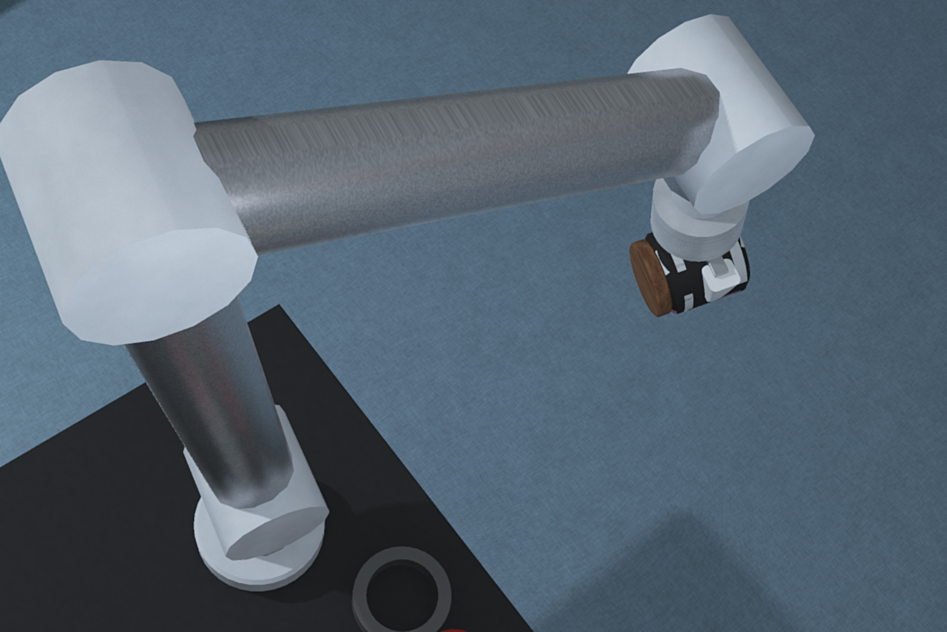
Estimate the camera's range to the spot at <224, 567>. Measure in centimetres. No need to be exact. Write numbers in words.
one hundred thirteen centimetres
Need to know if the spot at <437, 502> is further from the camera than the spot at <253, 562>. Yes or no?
yes
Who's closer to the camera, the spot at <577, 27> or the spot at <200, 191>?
the spot at <200, 191>
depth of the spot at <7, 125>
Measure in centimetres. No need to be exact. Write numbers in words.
fifty-seven centimetres
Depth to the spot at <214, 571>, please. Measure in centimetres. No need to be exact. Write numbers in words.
one hundred fourteen centimetres
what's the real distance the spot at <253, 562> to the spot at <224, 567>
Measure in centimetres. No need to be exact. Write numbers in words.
three centimetres
